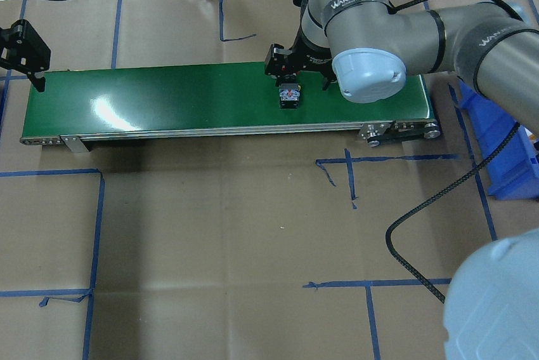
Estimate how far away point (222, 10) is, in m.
1.05
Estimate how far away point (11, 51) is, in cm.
51.6
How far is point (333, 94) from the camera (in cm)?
86.2
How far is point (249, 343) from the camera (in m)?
0.74
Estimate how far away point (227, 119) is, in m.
0.85
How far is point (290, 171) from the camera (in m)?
0.87
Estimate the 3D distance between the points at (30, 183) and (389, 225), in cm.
69.9
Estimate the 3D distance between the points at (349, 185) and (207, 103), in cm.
31.9
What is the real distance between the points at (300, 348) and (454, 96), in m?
0.60
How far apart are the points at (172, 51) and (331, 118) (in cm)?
39.9
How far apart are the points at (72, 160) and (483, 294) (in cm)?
80.5
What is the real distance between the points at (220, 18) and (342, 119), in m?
0.40
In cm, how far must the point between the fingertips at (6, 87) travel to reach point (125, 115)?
30.7
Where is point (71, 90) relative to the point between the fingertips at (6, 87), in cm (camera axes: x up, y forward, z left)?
5.7, 32.8, 2.1
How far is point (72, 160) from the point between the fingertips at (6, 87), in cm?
34.6
